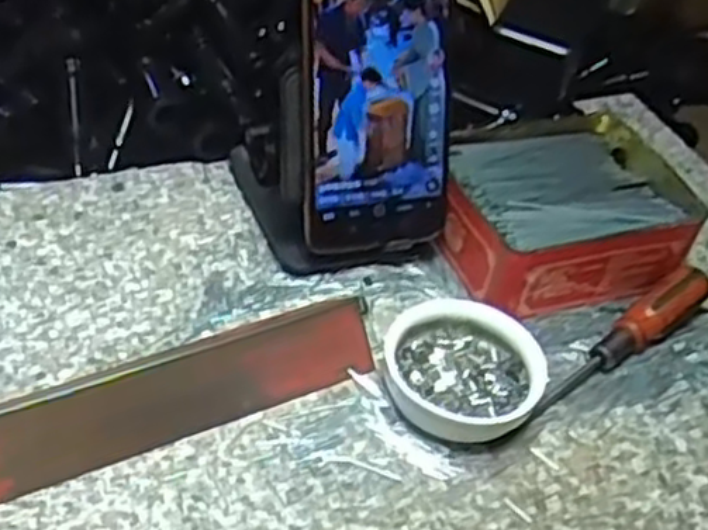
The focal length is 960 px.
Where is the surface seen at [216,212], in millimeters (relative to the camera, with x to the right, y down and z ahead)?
(-78, -29, 536)

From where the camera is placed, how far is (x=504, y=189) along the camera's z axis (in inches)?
20.80

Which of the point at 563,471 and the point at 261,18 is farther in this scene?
the point at 261,18

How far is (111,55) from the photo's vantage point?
0.57 m

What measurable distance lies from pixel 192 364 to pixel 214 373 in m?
0.01

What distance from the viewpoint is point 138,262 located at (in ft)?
1.63

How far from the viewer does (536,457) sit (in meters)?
0.44

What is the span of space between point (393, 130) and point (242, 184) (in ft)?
0.36

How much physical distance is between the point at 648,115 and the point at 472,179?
0.674ft

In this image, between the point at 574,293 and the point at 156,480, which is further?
the point at 574,293

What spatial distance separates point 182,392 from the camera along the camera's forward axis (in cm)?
41.7

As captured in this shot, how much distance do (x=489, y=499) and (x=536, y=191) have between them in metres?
0.18

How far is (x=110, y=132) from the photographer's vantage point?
1.891ft

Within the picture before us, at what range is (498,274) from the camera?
1.593 ft

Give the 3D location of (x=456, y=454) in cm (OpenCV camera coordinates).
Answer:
(4.6, 8.6, 43.4)

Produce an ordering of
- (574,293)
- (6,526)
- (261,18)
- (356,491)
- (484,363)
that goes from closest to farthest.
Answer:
1. (6,526)
2. (356,491)
3. (484,363)
4. (574,293)
5. (261,18)

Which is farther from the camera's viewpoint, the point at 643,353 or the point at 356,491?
the point at 643,353

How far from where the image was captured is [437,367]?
0.46 m

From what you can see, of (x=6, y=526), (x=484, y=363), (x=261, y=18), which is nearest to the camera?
(x=6, y=526)

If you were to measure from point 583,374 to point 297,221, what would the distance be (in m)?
0.16

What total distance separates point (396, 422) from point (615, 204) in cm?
18.9

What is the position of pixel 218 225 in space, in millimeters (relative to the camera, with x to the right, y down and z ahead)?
(-75, -22, 529)

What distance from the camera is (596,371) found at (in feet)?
1.58
